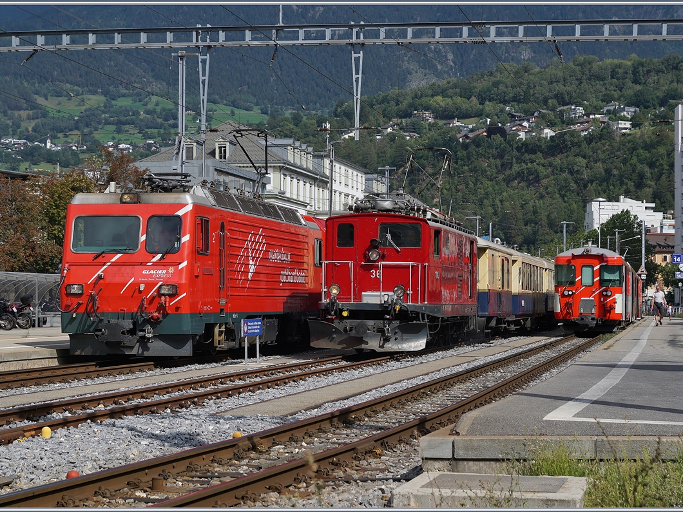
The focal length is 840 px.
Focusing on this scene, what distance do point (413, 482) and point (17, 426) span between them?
19.8 ft

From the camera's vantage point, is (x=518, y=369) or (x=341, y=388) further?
(x=518, y=369)

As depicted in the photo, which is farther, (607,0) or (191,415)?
(191,415)

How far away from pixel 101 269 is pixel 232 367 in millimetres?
3467

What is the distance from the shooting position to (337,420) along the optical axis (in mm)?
10360

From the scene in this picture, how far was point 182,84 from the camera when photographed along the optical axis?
2675 centimetres

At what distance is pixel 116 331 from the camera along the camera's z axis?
16.4m

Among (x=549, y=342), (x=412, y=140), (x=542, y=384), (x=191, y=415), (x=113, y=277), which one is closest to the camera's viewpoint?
(x=191, y=415)

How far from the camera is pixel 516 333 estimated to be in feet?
120

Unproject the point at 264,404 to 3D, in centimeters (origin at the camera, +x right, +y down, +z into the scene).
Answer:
(-113, 219, 1228)

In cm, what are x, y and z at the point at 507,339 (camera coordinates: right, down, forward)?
(612, 309, 3081)

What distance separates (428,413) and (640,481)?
567 centimetres

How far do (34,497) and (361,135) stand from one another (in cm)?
4765

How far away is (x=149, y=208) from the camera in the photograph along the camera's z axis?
662 inches

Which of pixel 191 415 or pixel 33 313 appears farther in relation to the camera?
pixel 33 313

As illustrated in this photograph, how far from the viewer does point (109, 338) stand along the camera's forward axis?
16462 mm

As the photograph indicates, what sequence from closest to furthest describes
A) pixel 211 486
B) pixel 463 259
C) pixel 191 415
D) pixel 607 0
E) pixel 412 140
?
pixel 211 486 → pixel 607 0 → pixel 191 415 → pixel 463 259 → pixel 412 140

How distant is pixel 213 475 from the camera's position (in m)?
7.55

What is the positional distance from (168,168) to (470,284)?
4965 centimetres

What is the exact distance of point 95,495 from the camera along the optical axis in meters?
6.76

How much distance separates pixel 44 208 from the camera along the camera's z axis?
39.6 m

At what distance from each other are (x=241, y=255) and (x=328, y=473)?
1155 cm

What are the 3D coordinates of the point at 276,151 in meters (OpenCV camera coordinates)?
(-6.14, -9.81, 78.60)
